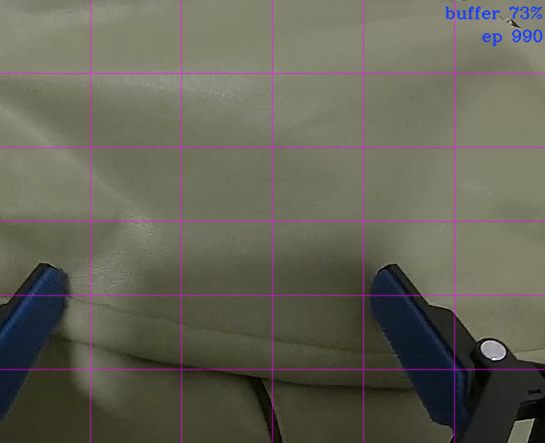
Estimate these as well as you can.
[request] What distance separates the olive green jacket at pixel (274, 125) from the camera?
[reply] 11.5 cm.
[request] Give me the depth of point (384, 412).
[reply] 11.2 cm.
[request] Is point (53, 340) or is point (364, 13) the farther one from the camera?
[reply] Point (364, 13).
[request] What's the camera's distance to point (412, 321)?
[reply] 9.0 cm.
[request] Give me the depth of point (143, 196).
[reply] 10.5 cm.
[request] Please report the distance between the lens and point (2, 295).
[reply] 9.1 cm.
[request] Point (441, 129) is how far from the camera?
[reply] 13.0 cm.
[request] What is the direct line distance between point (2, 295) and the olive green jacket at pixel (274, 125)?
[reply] 9.9 cm.
